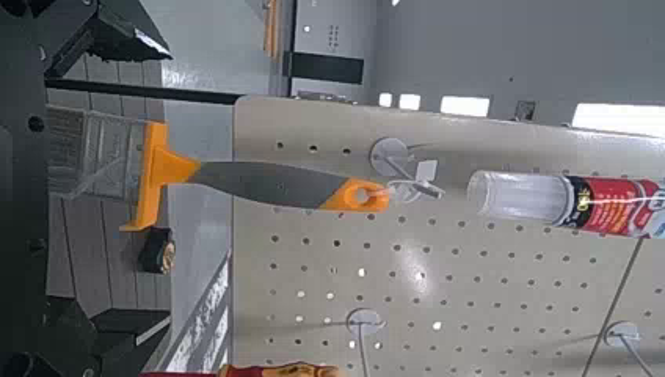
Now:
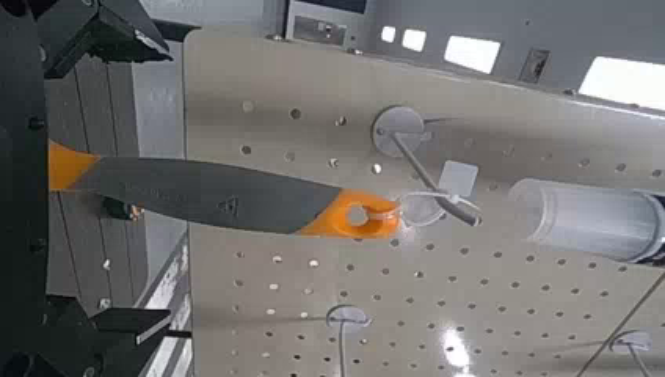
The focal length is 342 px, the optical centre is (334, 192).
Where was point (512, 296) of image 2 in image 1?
[503, 292]
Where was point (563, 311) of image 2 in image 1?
[552, 305]
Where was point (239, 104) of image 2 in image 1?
[272, 143]
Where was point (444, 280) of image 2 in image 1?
[443, 279]
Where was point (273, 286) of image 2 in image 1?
[300, 294]
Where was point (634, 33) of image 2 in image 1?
[611, 81]
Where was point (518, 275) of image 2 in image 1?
[504, 271]
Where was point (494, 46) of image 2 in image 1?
[485, 101]
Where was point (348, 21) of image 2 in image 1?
[347, 91]
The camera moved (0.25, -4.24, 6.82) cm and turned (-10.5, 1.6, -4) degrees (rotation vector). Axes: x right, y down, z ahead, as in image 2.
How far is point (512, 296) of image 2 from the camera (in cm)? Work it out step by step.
Same point in image 1: (503, 292)
Lens distortion: small
With the camera's turn undone = (503, 292) rotated by (10.5, -1.6, 4) degrees = (480, 236)
Shift in y = 236 - 296 = -60 px
Pixels from centre = 236 - 192 = 44 px
Depth = (focal length * move down - pixels from centre * move ahead) / shift = (342 * (-4.24) - 44 * 6.82) / (-60) = (-1450.08 - 300.08) / (-60) = -1750.16 / (-60) = 29.2 cm
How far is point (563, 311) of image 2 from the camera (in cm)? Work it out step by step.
Same point in image 1: (552, 305)
Lens distortion: small
With the camera's turn undone = (552, 305) rotated by (10.5, -1.6, 4) degrees = (524, 251)
Shift in y = 251 - 311 = -60 px
Pixels from centre = 251 - 192 = 59 px
Depth = (focal length * move down - pixels from centre * move ahead) / shift = (342 * (-4.24) - 59 * 6.82) / (-60) = (-1450.08 - 402.38) / (-60) = -1852.46 / (-60) = 30.9 cm
